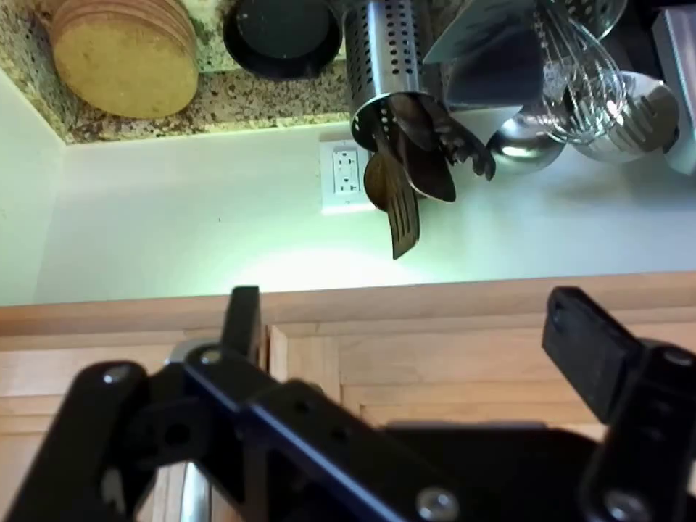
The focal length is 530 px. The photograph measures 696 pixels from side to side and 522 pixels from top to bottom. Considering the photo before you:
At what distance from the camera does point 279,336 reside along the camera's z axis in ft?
0.963

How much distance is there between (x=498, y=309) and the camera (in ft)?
0.995

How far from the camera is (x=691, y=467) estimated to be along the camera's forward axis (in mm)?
82

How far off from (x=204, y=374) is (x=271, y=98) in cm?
71.1

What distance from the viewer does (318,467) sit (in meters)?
0.080

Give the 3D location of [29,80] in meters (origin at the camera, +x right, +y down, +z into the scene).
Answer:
(-0.424, -0.240, 0.678)

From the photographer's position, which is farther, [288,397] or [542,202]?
[542,202]

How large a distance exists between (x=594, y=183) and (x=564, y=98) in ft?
0.561

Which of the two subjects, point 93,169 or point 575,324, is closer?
point 575,324

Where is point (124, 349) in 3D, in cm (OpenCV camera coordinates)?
(-12.8, 5.1, 29.4)

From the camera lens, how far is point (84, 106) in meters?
0.778

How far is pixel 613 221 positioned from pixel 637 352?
0.603 meters

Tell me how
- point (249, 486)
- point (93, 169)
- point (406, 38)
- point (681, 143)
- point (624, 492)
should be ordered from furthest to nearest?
point (93, 169)
point (406, 38)
point (681, 143)
point (249, 486)
point (624, 492)

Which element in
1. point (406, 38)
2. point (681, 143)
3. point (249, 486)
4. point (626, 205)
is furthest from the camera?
point (626, 205)

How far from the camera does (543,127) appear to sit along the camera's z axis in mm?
563

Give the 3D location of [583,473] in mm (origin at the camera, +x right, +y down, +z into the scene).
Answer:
(33, 30, 79)

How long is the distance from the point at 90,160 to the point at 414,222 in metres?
0.497

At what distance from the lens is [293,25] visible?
70.8cm

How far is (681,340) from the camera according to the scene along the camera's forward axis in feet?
0.921

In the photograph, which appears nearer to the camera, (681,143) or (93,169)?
(681,143)

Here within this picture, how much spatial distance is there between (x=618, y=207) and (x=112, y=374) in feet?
2.280

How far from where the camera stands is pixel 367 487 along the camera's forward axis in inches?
2.84

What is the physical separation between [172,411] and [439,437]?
5.5 cm
